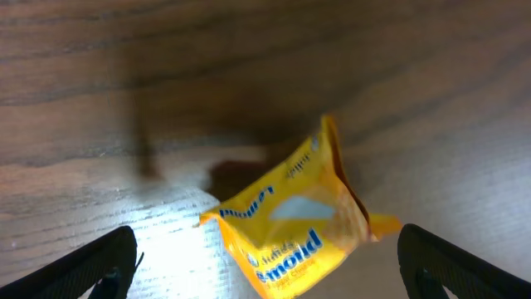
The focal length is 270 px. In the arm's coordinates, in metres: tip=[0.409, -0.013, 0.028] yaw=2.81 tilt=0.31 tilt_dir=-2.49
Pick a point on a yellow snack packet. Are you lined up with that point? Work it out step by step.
Yellow snack packet: pixel (295, 221)
Spot straight below the gripper: (259, 237)
Offset right in the image ≈ 0.014 m
Offset up in the image ≈ 0.007 m
Image right, in the arm's axes = (cos(yaw), sin(yaw)) = (cos(2.81), sin(2.81)) = (-0.946, 0.326)
Image up, in the arm's axes = (-sin(yaw), cos(yaw)) = (-0.326, -0.946)
Move = offset right × image right + offset up × image up = 0.014 × (-0.946, 0.326) + 0.007 × (-0.326, -0.946) = (-0.016, -0.002) m
Target = tip + move = (0.409, -0.013) + (-0.016, -0.002) = (0.393, -0.015) m
Length of the move = √((-0.016)² + (-0.002)²) = 0.016 m
Lined up (within 0.02 m)? 0.016 < 0.02, so yes
